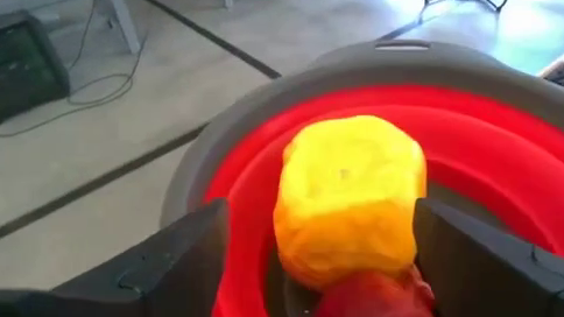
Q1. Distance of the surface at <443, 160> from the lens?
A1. 7.9 in

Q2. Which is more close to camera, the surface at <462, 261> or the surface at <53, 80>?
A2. the surface at <462, 261>

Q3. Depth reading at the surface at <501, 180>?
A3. 7.2 in

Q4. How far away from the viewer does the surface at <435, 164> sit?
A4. 8.0 in

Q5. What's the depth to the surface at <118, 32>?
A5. 116.6 in

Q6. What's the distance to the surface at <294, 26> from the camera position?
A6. 108.2 in

